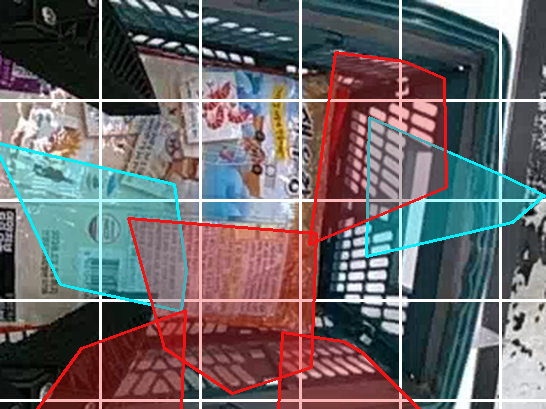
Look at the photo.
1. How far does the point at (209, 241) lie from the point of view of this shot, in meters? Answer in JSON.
{"result_m": 0.226}
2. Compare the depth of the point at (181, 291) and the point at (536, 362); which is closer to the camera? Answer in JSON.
{"result": "point at (181, 291)"}
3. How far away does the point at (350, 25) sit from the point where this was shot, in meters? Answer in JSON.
{"result_m": 0.170}
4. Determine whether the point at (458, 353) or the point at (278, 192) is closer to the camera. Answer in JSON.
{"result": "point at (458, 353)"}
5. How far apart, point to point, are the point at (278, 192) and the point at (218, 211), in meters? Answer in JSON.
{"result_m": 0.039}
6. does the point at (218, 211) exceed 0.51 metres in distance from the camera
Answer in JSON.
{"result": false}
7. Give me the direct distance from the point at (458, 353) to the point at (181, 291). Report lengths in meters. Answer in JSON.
{"result_m": 0.157}
